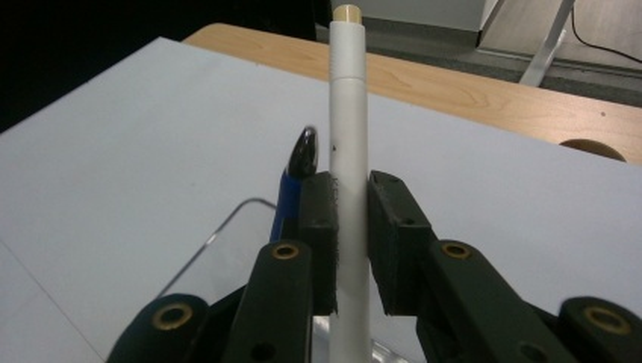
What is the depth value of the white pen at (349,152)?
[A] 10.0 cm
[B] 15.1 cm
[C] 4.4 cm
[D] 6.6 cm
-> A
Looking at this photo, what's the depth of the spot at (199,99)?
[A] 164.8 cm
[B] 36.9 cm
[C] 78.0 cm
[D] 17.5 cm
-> B
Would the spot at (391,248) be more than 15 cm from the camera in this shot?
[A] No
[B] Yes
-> A
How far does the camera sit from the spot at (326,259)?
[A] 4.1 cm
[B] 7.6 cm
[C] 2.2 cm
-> B
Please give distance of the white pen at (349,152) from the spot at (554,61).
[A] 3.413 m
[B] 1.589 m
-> B
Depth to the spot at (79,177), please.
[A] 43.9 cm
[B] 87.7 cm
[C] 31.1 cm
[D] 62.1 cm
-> C
